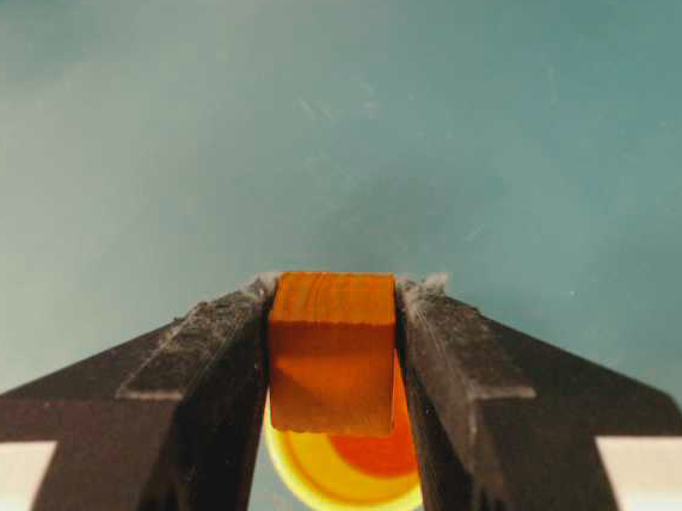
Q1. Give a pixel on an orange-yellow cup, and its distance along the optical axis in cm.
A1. 348,479, 23.1 centimetres

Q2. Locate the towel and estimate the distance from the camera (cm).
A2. I can't see the towel here.

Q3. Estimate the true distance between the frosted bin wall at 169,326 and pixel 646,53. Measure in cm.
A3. I'd need a view that shows the frosted bin wall, and this one doesn't.

